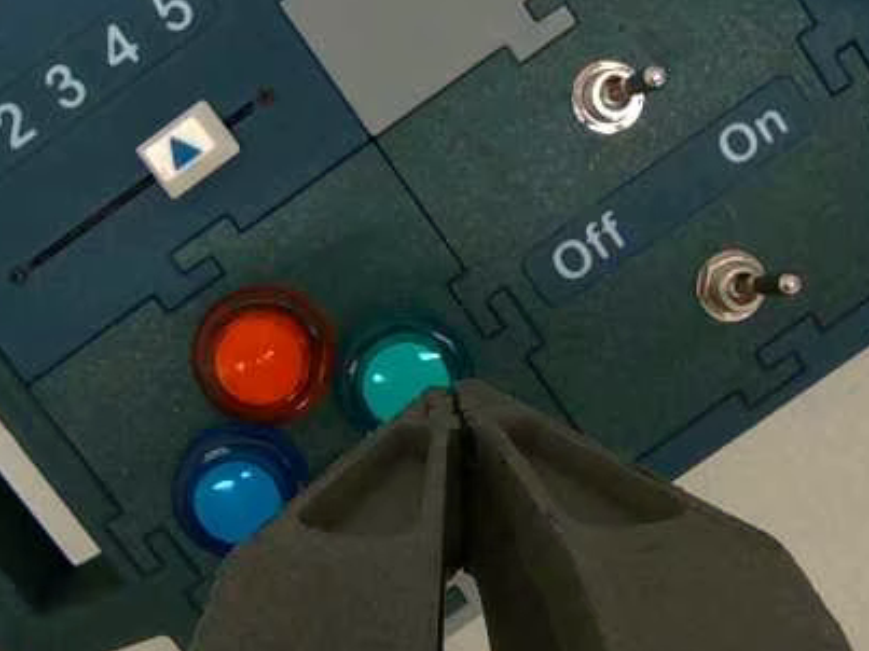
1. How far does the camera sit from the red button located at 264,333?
20.7 cm
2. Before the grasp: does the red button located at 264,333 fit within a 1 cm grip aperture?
no
